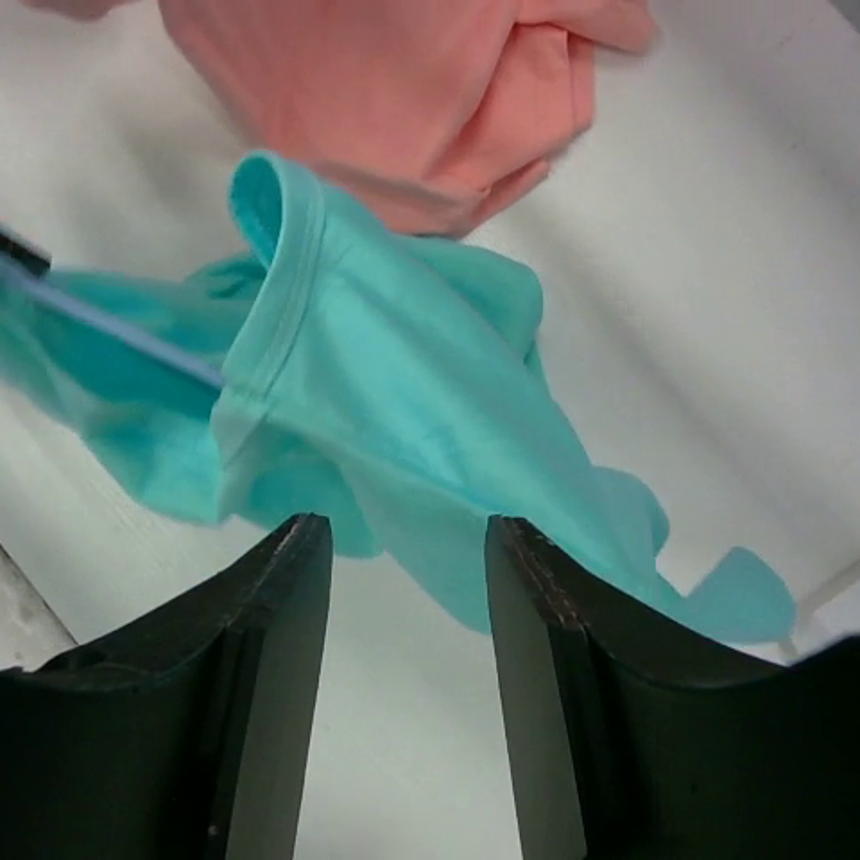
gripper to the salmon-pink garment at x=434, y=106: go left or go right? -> Looks like right.
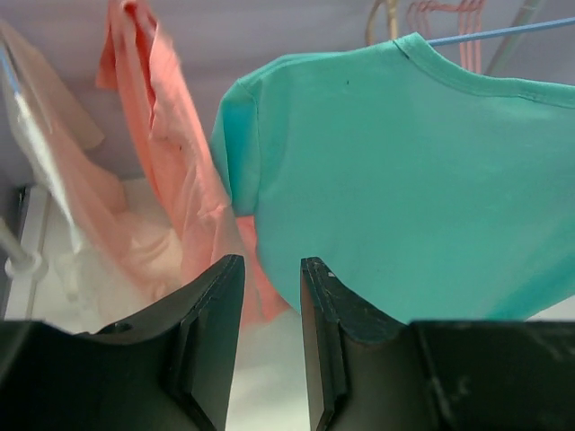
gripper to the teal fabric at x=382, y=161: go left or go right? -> Looks like right.
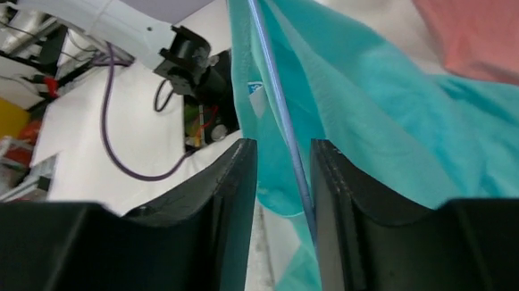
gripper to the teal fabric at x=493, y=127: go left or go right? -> Looks like right.
